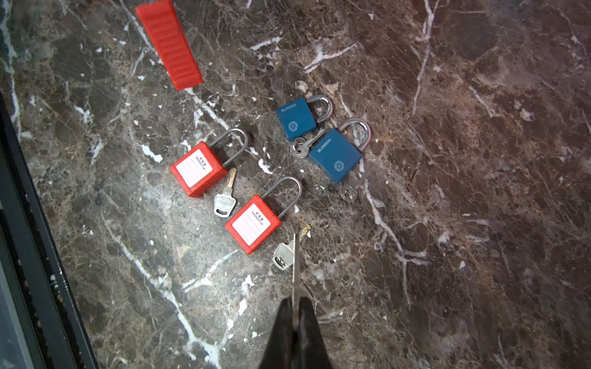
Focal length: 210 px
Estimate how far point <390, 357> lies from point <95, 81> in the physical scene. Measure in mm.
451 mm
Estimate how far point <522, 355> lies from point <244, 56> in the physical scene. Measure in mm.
425 mm
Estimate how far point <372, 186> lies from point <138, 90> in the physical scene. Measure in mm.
302 mm
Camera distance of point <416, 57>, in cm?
25.0 cm
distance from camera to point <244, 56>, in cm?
25.7 cm
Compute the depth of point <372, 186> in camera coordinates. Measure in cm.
23.2 cm
